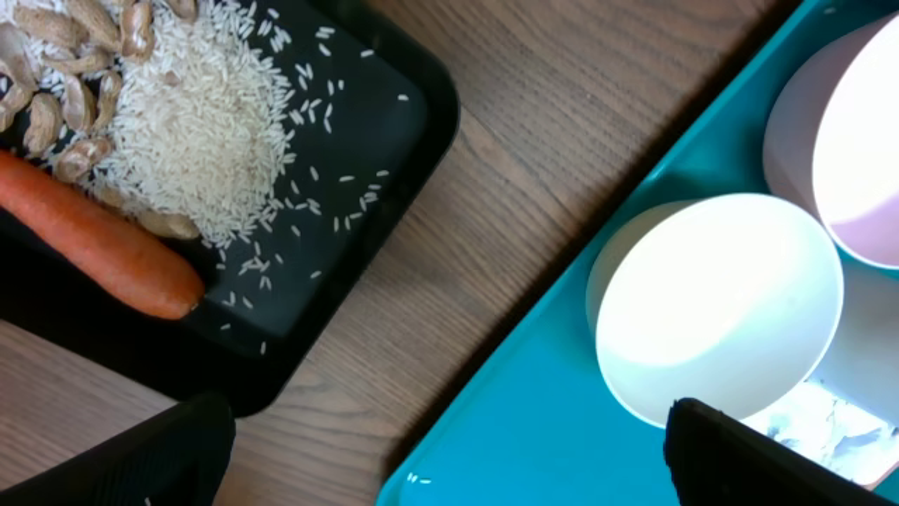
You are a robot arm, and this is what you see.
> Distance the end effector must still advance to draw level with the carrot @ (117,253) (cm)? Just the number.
10.8
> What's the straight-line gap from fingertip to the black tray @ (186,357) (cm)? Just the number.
18.8
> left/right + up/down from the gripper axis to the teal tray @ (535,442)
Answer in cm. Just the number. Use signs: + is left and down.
-5.3, 15.4
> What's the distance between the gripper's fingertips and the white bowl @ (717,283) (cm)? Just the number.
21.4
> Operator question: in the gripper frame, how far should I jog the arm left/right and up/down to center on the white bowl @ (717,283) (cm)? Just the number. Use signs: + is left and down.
-14.7, 5.2
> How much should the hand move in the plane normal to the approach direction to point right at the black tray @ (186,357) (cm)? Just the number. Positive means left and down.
13.2, 7.5
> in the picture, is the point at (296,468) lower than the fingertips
yes
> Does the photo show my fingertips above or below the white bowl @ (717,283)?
below
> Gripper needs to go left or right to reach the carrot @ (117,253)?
left
